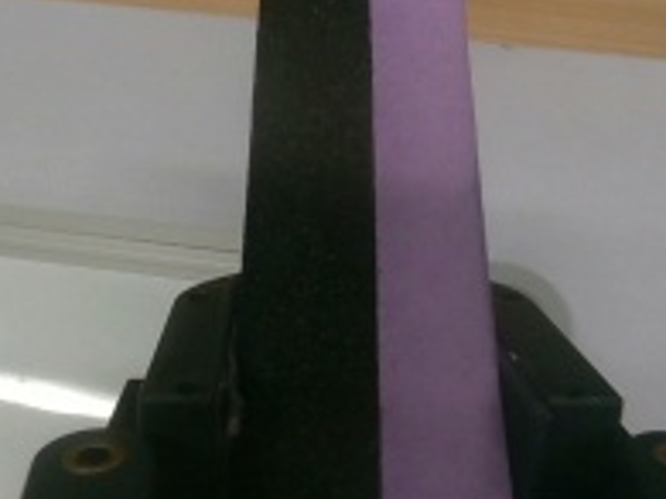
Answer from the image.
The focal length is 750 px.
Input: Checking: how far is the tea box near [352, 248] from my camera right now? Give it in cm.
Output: No tea box in view, so I can't say.
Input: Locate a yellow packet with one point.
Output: I can't spot any yellow packet.
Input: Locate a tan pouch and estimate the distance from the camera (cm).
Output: I can't see the tan pouch here.
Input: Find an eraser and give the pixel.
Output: [370, 336]
